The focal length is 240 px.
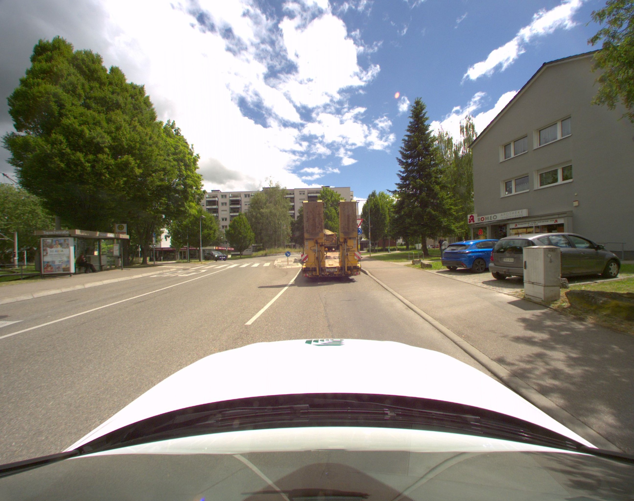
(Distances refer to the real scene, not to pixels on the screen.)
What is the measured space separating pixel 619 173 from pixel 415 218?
12.4 m

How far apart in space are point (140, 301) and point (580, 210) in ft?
72.8

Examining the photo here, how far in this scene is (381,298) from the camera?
6.88 meters

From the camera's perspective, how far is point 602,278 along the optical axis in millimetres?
7747

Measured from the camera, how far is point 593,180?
13.4 m

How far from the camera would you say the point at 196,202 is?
1017 inches

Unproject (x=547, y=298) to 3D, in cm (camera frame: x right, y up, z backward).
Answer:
(499, -108, -524)

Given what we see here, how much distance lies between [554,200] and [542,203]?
72 centimetres

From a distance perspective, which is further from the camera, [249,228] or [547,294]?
[249,228]

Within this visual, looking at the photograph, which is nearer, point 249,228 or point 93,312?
point 93,312

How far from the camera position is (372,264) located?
56.0 feet

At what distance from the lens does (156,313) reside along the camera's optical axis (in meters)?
5.69

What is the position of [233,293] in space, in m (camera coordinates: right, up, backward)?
(-3.01, -1.51, -8.17)

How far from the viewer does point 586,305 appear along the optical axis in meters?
4.39

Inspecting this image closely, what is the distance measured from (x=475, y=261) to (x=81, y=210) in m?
22.4

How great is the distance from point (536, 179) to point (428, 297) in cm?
1650

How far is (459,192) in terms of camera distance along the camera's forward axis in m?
27.3

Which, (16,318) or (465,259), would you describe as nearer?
(16,318)

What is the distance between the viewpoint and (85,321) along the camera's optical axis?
5.12 meters

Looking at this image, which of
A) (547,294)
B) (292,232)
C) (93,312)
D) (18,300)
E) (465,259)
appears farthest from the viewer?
(292,232)

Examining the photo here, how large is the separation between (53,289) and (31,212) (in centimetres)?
7846

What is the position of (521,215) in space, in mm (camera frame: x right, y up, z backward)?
(14161, 2356, -16813)

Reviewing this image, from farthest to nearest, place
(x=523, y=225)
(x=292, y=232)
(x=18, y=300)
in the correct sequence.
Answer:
(x=292, y=232), (x=523, y=225), (x=18, y=300)
